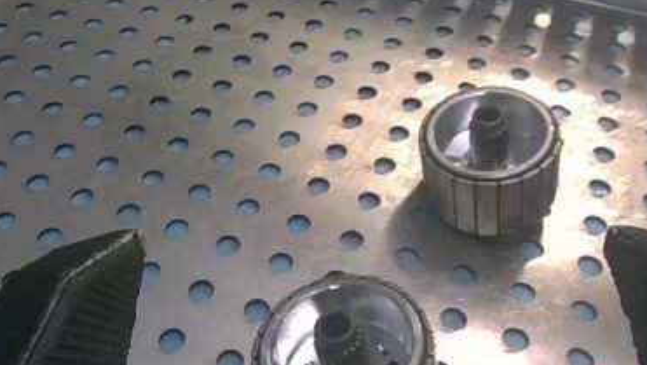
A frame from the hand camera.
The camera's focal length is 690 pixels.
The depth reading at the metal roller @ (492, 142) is 178 millimeters.
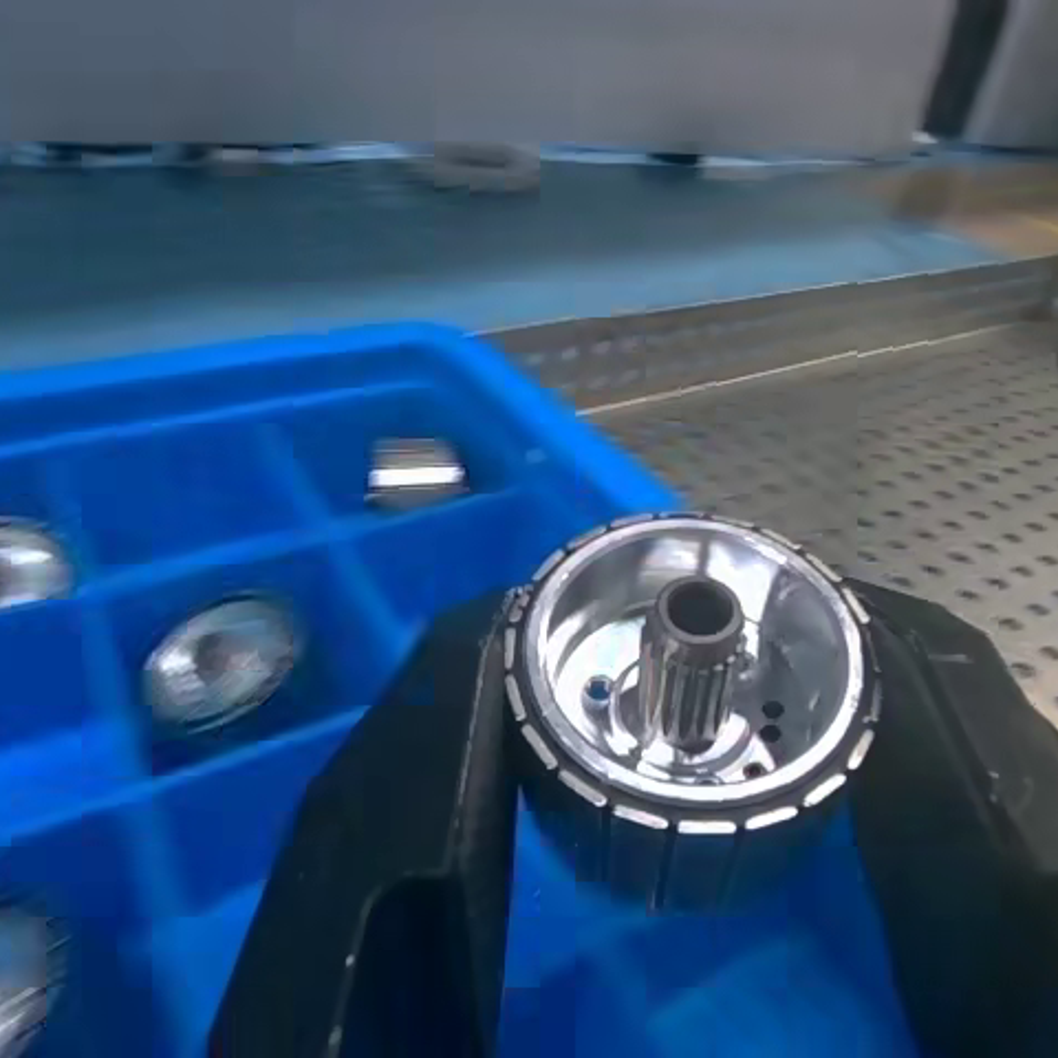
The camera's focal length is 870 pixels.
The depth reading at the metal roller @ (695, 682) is 78 millimeters.
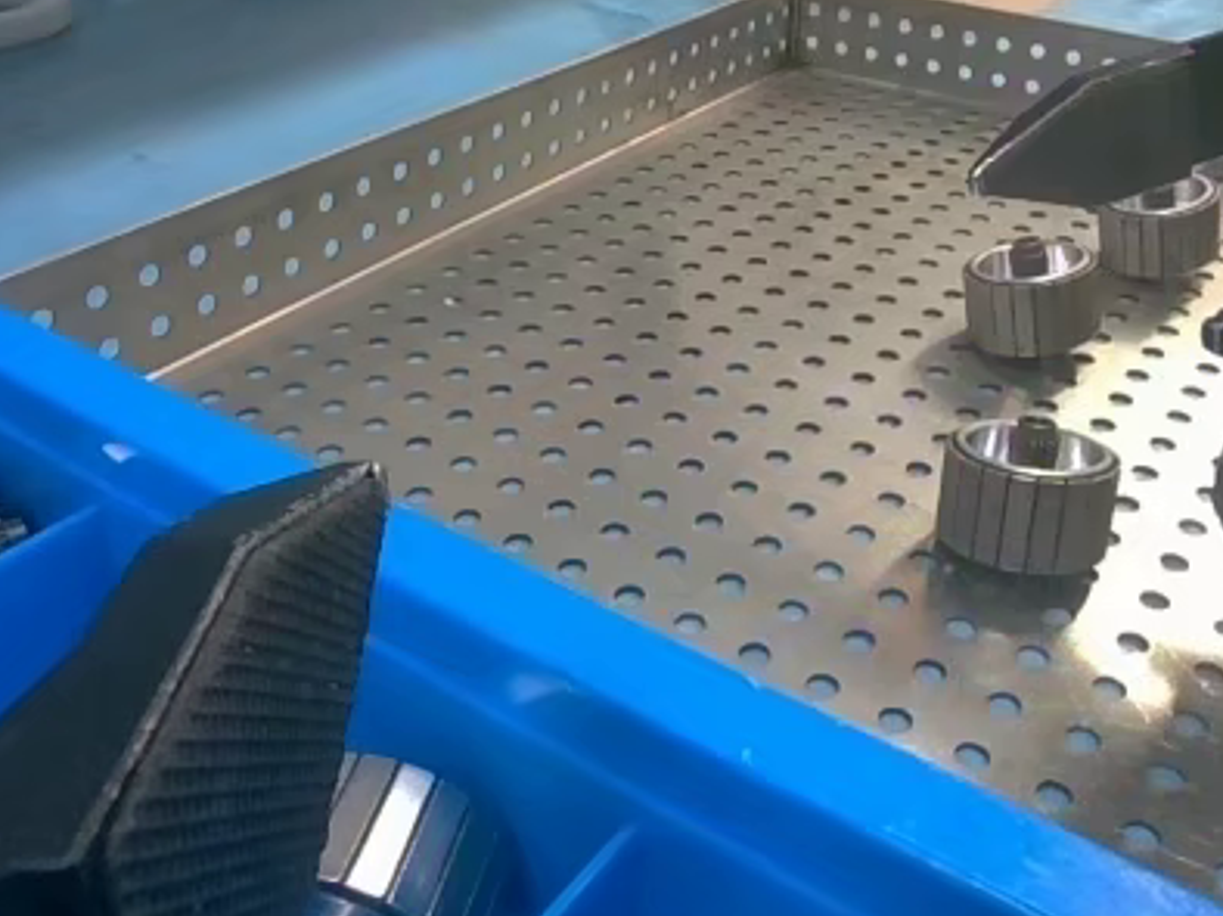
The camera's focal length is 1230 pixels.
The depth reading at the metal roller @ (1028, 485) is 250 millimeters.
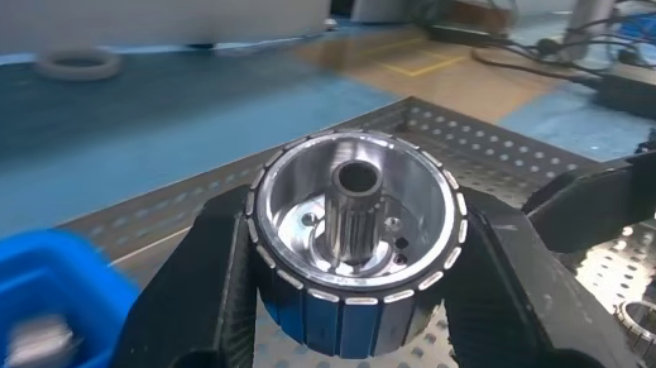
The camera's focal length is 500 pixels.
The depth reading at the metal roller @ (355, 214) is 82 millimeters.
